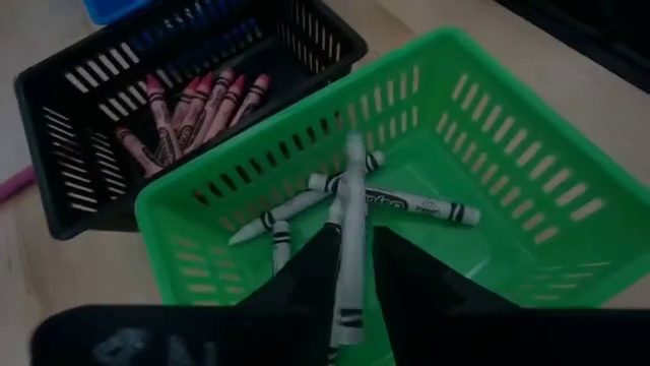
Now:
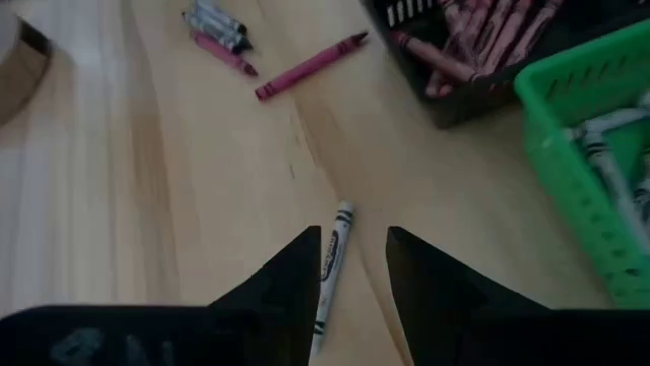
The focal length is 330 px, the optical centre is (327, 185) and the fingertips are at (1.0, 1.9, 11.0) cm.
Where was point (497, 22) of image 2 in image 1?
[209, 110]
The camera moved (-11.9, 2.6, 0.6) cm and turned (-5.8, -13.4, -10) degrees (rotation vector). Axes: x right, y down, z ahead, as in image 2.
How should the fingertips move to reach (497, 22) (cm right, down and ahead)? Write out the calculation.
Match in image 1: (209, 110)
Lens distortion: small
Corrected for the turn = (209, 110) rotated by (5.8, 13.4, 10) degrees = (305, 66)
Parallax in x = 305 − 497 = -192 px
Pixels from centre = 305 − 327 = -22 px
Depth = (focal length × move right − pixels from centre × move ahead) / parallax = (330 × (-11.9) − (-22) × 0.6) / (-192) = (-3927 − (-13.2)) / (-192) = -3913.8 / (-192) = 20.4 cm
Right of the camera ≈ 10.6 cm
Down from the camera ≈ -10.2 cm
Offset = (right, down, depth) − fingertips = (10.6, -10.2, 20.4) − (1.0, 1.9, 11.0) = (9.6, -12.1, 9.4) cm
Between the fingers? no
